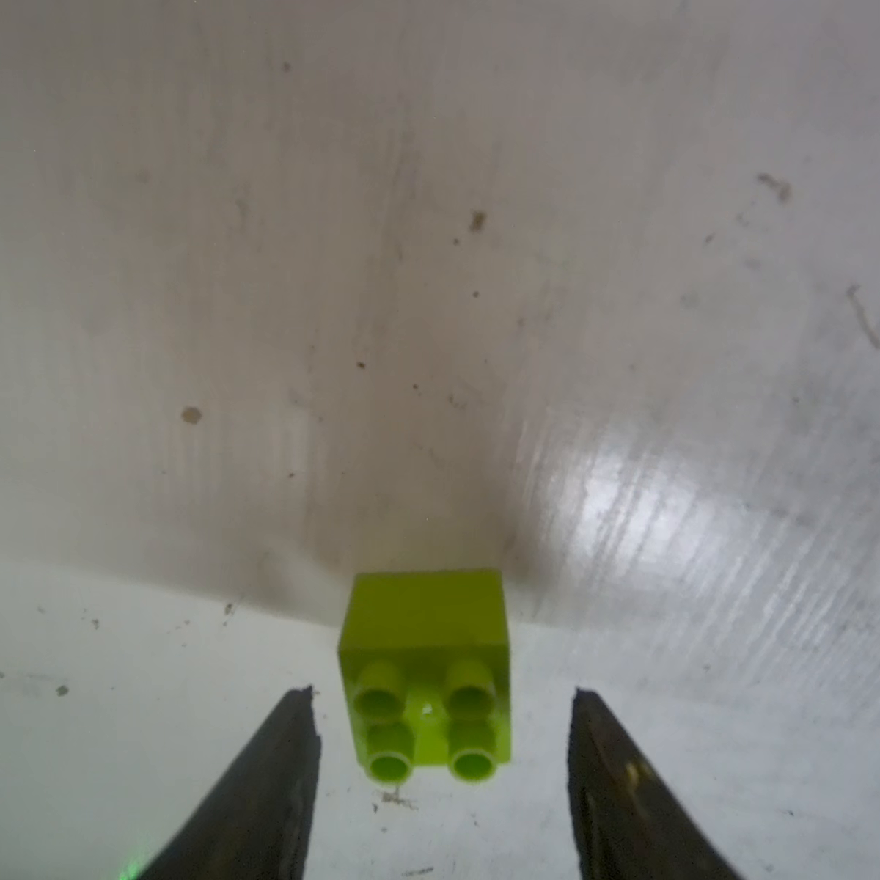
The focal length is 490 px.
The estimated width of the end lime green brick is 29mm.
